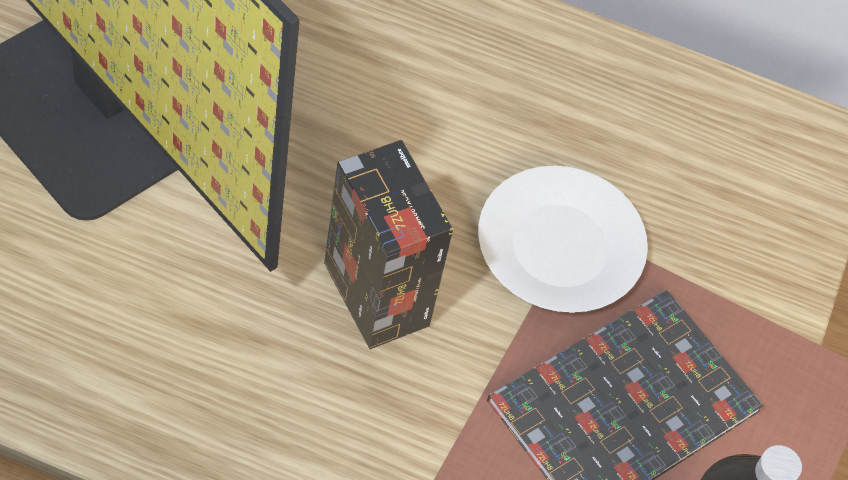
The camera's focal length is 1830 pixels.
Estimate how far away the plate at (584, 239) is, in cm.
177.5
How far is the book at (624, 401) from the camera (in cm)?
171.3
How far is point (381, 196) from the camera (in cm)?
156.5
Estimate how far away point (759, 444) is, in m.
1.679
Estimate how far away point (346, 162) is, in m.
1.579
